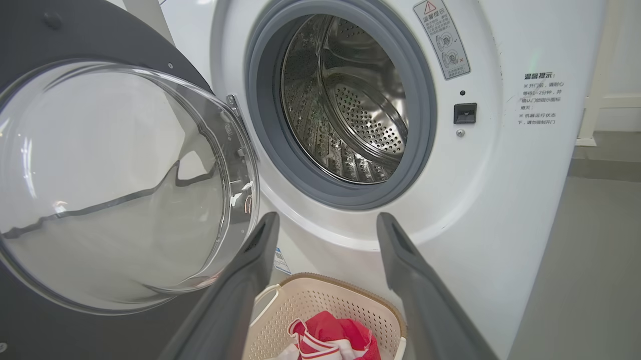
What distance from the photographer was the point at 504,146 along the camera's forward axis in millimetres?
232

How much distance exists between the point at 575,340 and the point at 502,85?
500mm

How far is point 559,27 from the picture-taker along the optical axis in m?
0.17

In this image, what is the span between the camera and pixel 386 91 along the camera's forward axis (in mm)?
582

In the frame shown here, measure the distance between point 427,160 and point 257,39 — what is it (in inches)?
11.56

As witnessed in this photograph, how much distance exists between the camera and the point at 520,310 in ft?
1.01

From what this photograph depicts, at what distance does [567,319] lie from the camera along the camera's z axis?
1.414ft

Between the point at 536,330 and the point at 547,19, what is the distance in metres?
0.52

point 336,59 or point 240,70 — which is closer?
point 240,70

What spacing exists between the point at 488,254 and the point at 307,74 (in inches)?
20.97

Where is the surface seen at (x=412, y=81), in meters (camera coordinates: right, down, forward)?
(0.100, -0.106, 0.264)

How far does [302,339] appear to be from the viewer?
1.333 feet

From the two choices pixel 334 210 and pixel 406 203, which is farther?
pixel 334 210

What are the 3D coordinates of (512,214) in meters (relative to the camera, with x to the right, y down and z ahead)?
(0.207, 0.038, 0.258)

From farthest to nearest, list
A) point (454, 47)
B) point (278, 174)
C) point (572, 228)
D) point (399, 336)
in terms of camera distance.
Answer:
1. point (572, 228)
2. point (278, 174)
3. point (399, 336)
4. point (454, 47)

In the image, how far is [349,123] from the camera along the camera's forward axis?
0.69 meters

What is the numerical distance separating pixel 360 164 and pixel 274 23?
1.361ft

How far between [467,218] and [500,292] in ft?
0.40

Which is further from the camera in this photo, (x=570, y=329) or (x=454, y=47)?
(x=570, y=329)

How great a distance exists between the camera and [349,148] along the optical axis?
0.69 m

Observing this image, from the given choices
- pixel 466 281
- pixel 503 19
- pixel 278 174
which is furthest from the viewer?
pixel 278 174

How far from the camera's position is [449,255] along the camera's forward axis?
33.0 centimetres

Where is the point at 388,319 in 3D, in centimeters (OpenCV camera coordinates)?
(11.5, 23.6, 40.7)
